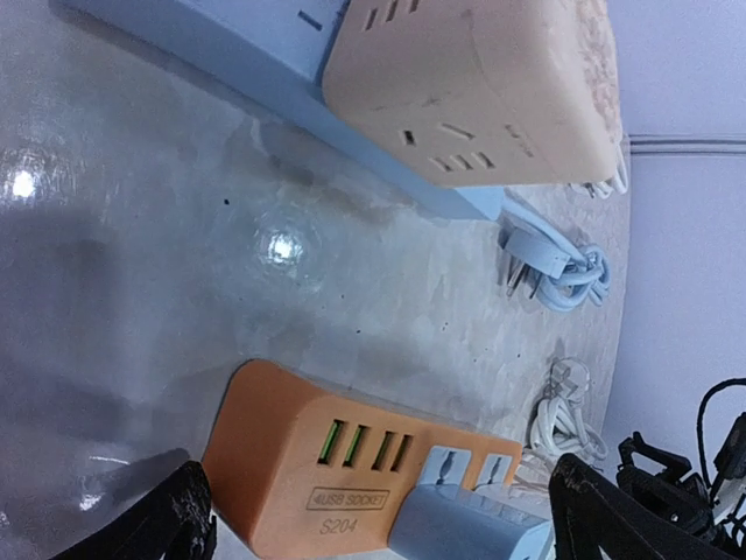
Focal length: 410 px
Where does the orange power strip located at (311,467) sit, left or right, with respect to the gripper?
left
